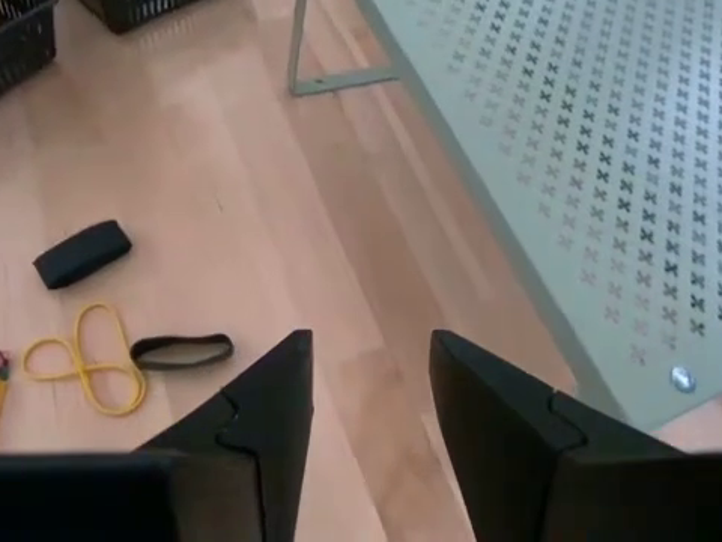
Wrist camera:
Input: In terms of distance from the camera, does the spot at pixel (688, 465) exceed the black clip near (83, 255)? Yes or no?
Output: No
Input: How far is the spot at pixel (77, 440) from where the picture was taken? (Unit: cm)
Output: 26.1 centimeters
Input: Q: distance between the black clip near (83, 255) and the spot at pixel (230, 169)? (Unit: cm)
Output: 12.2 centimeters
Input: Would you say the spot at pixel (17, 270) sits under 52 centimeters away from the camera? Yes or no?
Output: Yes
